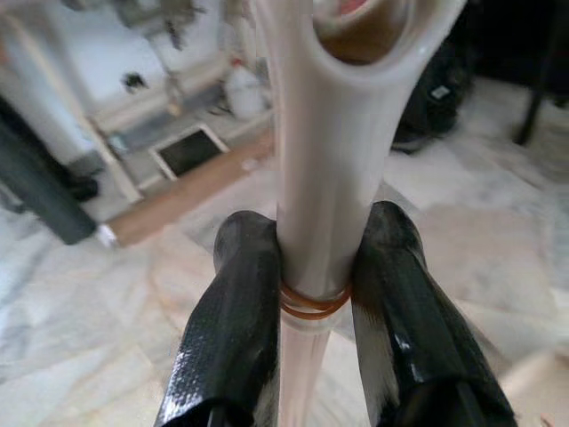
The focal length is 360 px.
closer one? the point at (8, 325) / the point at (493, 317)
the point at (493, 317)
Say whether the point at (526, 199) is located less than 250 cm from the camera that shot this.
yep
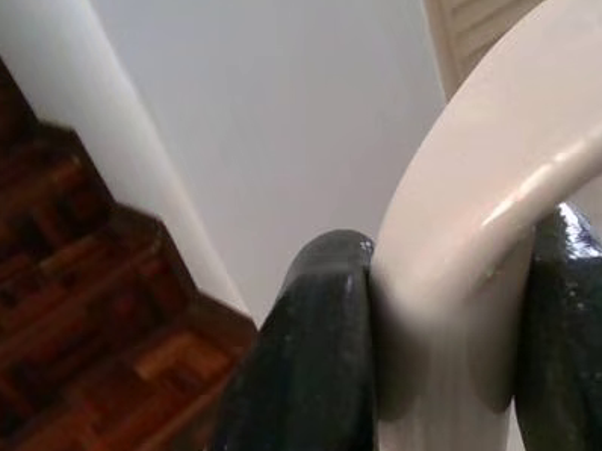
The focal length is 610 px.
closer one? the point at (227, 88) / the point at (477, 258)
the point at (477, 258)
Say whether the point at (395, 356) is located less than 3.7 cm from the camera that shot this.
nope
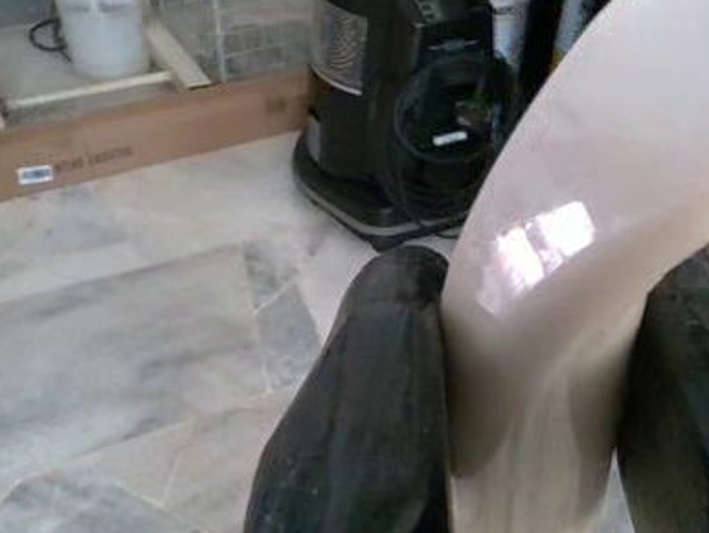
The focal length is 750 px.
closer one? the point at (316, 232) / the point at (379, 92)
the point at (379, 92)
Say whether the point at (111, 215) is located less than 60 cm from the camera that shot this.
nope
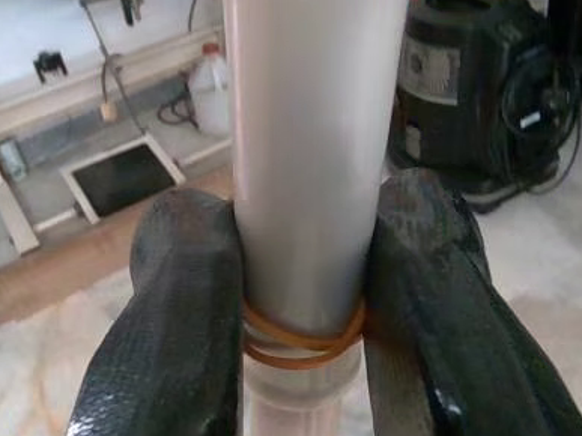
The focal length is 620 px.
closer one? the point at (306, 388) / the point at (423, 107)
the point at (306, 388)
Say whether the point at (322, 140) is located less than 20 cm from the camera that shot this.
yep
